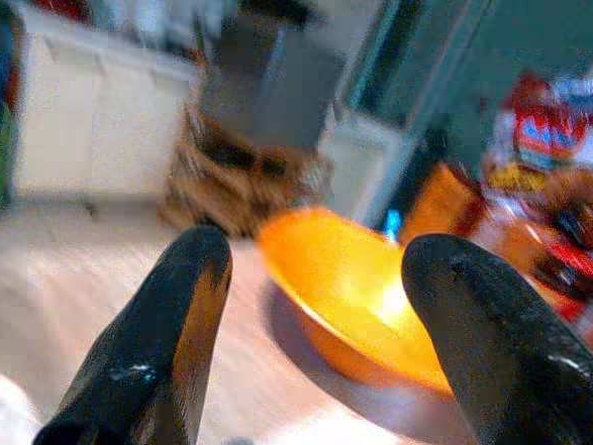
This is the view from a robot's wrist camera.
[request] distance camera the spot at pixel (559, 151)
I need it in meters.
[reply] The camera is 0.376 meters from the spot at pixel (559, 151).
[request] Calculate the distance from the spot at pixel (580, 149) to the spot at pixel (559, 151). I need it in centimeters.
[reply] Straight line: 1.6 centimeters.
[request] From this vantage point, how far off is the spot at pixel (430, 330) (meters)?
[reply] Estimated at 0.094 meters.
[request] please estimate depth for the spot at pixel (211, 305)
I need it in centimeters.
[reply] Roughly 8.1 centimeters from the viewpoint.
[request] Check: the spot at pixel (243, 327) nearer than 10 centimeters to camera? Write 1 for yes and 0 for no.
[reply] 0
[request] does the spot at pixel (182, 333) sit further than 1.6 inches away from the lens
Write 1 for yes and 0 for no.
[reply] 1
